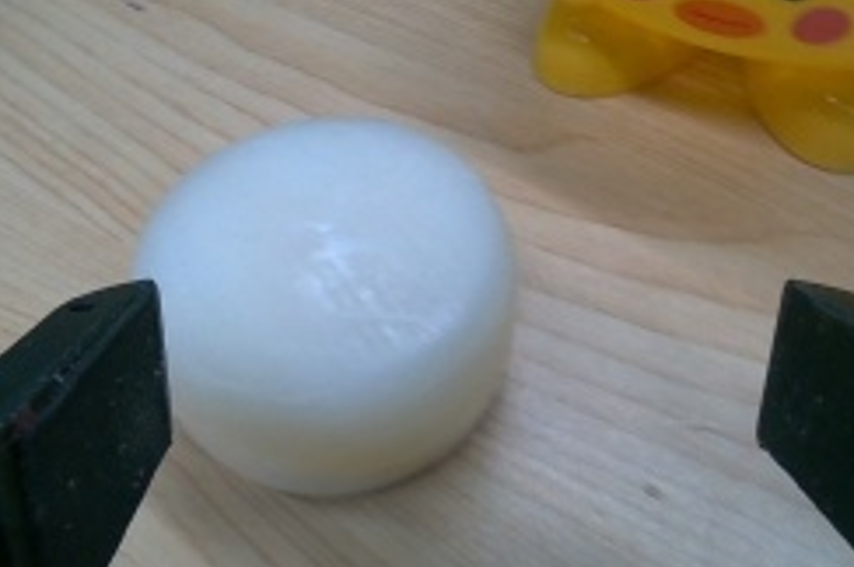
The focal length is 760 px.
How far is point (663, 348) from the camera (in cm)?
14.9
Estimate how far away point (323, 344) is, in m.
0.114
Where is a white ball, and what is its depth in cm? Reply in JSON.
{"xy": [327, 264], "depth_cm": 12.0}
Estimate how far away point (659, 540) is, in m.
0.129
